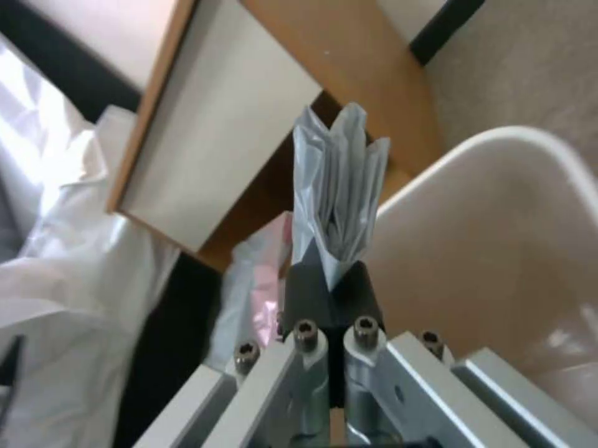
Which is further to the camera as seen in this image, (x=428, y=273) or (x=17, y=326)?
(x=17, y=326)

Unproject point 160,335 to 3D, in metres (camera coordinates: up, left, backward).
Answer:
(-0.159, 0.269, -0.582)

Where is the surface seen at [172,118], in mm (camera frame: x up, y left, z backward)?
(104, 165, -391)

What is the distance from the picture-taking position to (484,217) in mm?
205

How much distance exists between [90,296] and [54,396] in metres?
0.122

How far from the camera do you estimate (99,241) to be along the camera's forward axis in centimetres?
54.9

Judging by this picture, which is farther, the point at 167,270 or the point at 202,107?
the point at 167,270

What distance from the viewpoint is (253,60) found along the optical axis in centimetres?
34.1

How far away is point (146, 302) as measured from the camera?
57.5 centimetres

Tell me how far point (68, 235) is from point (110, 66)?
0.354m

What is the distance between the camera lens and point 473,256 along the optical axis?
23.4 centimetres

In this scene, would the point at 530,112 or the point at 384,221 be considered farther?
the point at 530,112

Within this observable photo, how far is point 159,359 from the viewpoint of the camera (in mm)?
564

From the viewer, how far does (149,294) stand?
1.912ft

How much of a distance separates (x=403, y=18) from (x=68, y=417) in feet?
2.516

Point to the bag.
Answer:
(340, 199)

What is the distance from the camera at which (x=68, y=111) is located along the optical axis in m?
0.623

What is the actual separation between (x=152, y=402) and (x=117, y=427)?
0.062 metres
